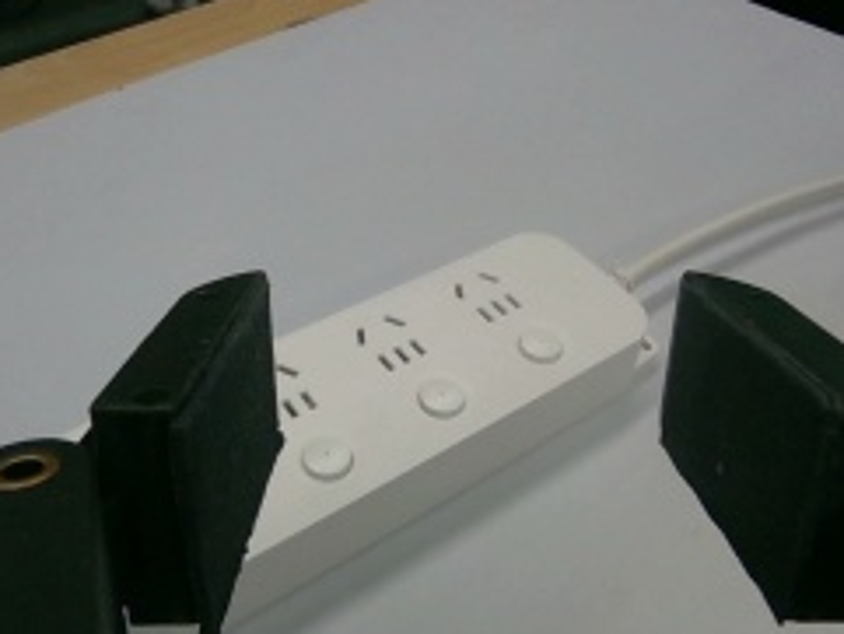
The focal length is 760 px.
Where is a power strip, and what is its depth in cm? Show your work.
Position in the image: (450, 373)
Endpoints: (341, 314), (452, 497)
Span in pixels = √((452 − 341)² + (497 − 314)²) = 214 px
Actual span ≈ 7.3 cm
Distance from the camera = focal length × actual span / span in pixels = 760 × 7.3 / 214 = 25.9 cm
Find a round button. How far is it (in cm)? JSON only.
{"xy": [323, 457], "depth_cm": 22.4}
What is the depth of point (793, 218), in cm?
37.1
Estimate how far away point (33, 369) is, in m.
0.285
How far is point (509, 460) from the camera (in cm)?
26.3
